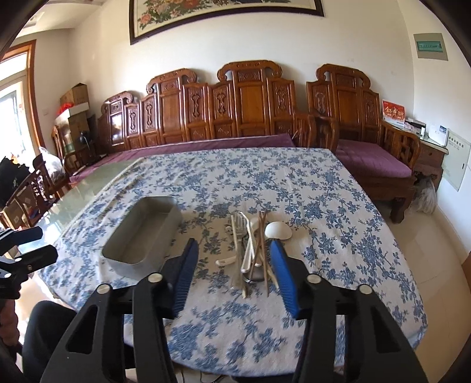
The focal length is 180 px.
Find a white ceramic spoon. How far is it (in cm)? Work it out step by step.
Position in the image: (278, 230)
Endpoints: (264, 229), (292, 231)
Span in pixels = sqrt((292 - 264)^2 + (231 - 229)^2) = 28 px
Real span ≈ 5.7 cm
Depth = focal length * real span / span in pixels = 180 * 5.7 / 28 = 36.6 cm
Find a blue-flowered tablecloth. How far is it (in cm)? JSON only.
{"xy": [294, 183], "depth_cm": 53.0}
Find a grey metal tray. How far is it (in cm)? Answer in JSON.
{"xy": [118, 250], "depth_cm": 33.4}
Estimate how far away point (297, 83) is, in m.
1.21
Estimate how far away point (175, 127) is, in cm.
146.6
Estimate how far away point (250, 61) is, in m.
1.14
